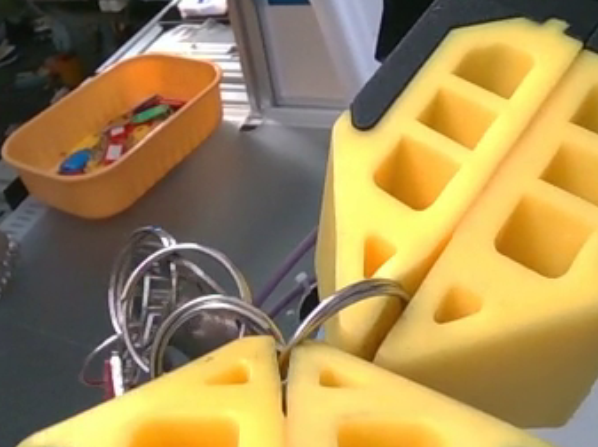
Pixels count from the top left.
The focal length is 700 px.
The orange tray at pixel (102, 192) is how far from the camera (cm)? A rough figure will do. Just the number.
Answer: 69
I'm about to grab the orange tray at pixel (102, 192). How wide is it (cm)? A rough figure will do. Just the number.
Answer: 25
